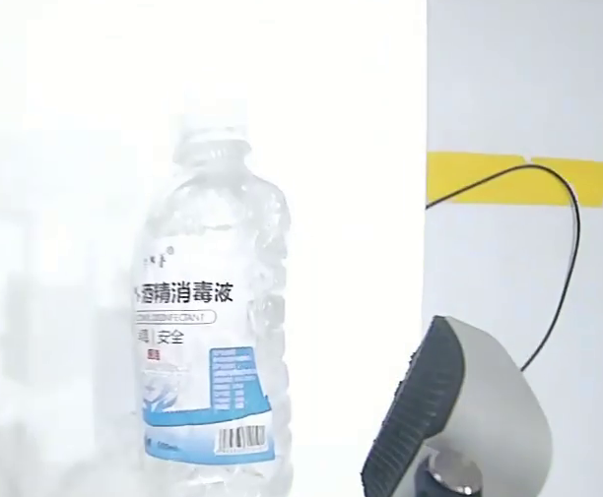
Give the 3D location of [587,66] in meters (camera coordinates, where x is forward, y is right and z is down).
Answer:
(1.145, 0.595, -0.372)

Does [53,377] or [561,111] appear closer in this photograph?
[53,377]

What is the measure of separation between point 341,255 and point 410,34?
0.13m

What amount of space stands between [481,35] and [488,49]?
0.03 meters

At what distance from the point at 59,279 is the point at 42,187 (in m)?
0.04

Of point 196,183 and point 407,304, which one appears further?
point 407,304

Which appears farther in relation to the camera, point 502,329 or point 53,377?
point 502,329

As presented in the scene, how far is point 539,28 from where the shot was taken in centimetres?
109.9

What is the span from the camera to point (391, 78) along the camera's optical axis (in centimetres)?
28.2

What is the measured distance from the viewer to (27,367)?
0.20 metres

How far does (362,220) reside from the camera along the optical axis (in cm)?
27.1

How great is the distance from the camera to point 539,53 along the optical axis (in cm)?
109.1

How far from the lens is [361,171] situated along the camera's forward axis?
0.27m

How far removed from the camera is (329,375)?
26.1cm

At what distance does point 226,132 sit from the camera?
0.24 metres

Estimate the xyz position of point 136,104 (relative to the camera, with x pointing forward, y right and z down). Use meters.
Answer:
(0.229, -0.079, -0.067)

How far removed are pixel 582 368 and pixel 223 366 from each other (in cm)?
111.1
